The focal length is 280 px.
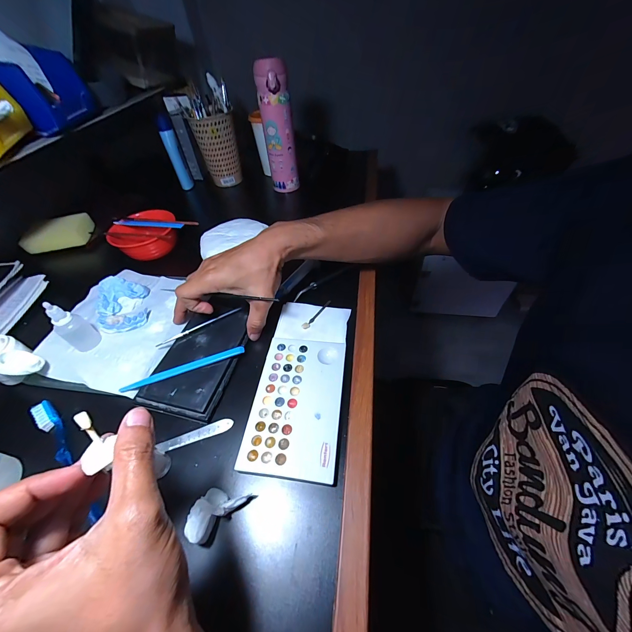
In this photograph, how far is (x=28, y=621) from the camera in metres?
0.116

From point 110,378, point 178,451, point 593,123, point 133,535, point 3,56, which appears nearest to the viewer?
point 133,535

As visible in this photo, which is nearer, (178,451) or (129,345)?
(178,451)

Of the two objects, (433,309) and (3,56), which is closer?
(3,56)

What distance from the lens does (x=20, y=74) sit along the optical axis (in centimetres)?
36.2

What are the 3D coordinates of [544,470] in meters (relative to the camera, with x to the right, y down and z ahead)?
(0.219, 0.148, 0.269)

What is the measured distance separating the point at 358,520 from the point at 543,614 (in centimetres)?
19.8

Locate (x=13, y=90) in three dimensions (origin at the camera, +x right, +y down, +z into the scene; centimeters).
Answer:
(-39.9, -29.7, 37.1)

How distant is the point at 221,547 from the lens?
23.5 cm

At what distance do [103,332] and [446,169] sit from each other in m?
1.126

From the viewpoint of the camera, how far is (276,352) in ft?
1.124

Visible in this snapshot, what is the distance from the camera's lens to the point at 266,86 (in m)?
0.503

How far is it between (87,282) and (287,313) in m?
0.465

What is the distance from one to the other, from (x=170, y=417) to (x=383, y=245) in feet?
1.079

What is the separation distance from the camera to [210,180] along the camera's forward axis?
0.709 meters

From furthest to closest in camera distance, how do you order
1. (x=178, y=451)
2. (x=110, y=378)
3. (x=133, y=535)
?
(x=110, y=378)
(x=178, y=451)
(x=133, y=535)

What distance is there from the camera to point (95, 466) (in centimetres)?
16.6

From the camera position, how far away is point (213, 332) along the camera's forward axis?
1.201 feet

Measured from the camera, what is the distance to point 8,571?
5.02 inches

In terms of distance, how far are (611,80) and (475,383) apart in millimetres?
943

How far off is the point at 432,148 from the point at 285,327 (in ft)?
3.000

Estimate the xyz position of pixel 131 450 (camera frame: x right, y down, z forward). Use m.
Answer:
(-0.106, 0.078, 0.162)

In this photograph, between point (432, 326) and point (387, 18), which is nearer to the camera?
point (387, 18)
